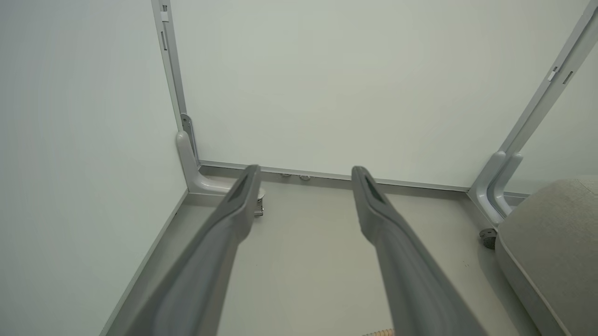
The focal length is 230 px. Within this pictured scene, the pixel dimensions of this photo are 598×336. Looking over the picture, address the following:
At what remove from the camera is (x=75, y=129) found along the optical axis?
11.30 inches

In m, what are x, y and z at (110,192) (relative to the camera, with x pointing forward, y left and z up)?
(0.359, 0.311, -0.025)

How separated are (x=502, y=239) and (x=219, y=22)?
89.6 centimetres

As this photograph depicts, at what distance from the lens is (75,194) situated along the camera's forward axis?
29.5 cm

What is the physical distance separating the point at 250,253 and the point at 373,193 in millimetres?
576

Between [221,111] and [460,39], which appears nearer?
[460,39]

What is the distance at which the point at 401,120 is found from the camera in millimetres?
661

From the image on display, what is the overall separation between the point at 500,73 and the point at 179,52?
839mm

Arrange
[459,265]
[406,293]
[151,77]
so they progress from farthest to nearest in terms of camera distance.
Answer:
[459,265], [151,77], [406,293]

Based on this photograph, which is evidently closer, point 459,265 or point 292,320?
point 292,320

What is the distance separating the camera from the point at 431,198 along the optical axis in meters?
0.867

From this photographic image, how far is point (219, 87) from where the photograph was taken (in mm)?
626

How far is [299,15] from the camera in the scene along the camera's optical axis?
0.512 metres

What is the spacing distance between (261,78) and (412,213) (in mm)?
663

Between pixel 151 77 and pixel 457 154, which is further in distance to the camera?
pixel 457 154

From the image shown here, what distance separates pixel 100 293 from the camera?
0.350m

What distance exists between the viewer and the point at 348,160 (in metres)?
0.752

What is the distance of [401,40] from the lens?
0.535 meters

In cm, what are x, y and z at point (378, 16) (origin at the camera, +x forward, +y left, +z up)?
(50.5, -17.9, 36.9)

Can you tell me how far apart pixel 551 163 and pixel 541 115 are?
221 millimetres

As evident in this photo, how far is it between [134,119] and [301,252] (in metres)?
0.494

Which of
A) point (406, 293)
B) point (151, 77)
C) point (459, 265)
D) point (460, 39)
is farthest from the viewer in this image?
point (459, 265)

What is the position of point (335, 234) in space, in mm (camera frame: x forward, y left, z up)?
(689, -109, -174)
